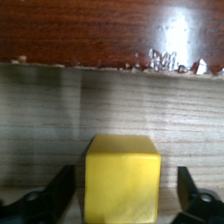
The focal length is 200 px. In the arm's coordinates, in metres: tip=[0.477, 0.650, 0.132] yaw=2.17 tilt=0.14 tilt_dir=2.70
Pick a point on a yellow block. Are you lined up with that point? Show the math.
Yellow block: pixel (122, 186)
Going straight down, the gripper lands at: (127, 173)
Error right in the picture ~ -0.005 m
Error up in the picture ~ 0.003 m
Picture right, in the arm's axes = (cos(yaw), sin(yaw)) = (cos(2.17), sin(2.17)) = (-0.564, 0.826)
Picture up, in the arm's axes = (-sin(yaw), cos(yaw)) = (-0.826, -0.564)
Move = error right * picture right + error up * picture up = -0.005 * (-0.564, 0.826) + 0.003 * (-0.826, -0.564) = (0.000, -0.006) m
Target = tip + move = (0.477, 0.650) + (0.000, -0.006) = (0.477, 0.644) m
Distance to move = sqrt(0.000**2 + (-0.006)**2) = 0.006 m
Lined up (within 0.02 m)? 0.006 < 0.02, so yes
